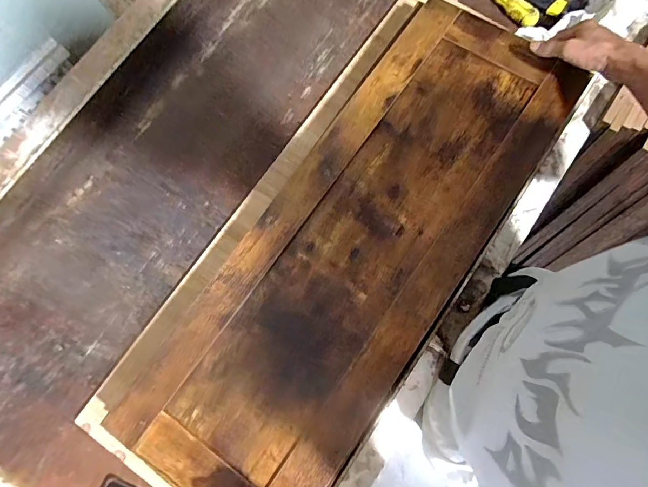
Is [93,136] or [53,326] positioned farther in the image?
[93,136]

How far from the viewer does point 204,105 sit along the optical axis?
786 millimetres

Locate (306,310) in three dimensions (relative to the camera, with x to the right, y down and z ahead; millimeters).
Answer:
(-24, 98, 587)

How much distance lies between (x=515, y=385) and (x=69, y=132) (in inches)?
32.27

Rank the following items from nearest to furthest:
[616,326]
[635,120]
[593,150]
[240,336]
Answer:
[616,326] → [240,336] → [635,120] → [593,150]

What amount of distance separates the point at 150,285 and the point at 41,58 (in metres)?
0.78

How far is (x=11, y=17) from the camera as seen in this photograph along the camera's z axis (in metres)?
1.00

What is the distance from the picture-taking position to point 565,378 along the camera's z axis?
10.01 inches

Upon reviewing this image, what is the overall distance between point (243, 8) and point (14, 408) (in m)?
0.83

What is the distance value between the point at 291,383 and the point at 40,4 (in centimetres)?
110.0

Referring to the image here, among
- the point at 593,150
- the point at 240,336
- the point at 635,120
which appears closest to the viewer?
the point at 240,336

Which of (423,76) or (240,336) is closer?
(240,336)

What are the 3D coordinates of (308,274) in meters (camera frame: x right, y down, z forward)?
(-0.023, 0.048, 0.604)

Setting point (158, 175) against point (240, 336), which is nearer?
point (240, 336)

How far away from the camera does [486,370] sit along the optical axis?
0.37m

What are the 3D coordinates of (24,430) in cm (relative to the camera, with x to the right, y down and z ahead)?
(-47.9, 30.2, 65.8)

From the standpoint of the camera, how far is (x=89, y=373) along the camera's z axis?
0.67 metres

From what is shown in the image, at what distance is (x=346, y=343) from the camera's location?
0.56m

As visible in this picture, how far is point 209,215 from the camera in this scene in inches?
29.12

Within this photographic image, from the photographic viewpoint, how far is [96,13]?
3.790 feet

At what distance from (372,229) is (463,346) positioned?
212mm

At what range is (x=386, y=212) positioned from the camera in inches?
24.71

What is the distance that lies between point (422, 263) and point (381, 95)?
0.29 meters
